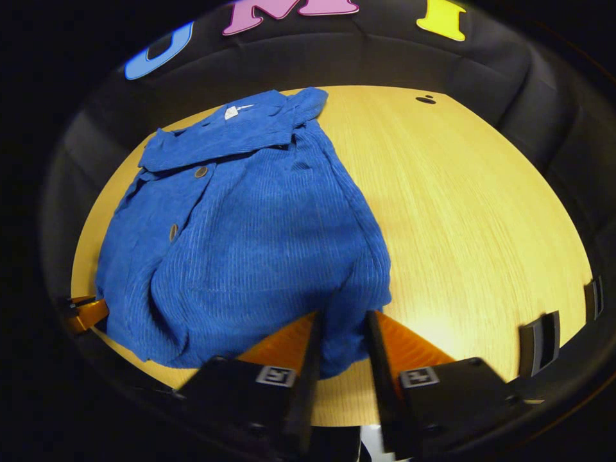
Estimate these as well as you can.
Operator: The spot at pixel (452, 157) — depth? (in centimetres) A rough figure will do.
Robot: 24 centimetres
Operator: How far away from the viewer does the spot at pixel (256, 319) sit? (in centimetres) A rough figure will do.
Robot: 15 centimetres
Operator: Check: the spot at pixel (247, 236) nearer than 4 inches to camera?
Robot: no
